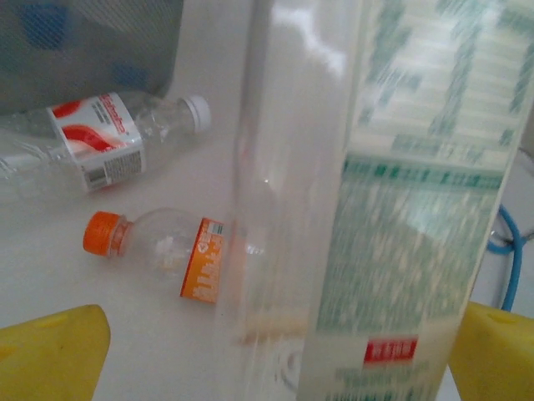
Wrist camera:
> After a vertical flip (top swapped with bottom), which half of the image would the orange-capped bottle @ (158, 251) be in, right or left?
left
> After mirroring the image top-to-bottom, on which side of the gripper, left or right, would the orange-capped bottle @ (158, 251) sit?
left
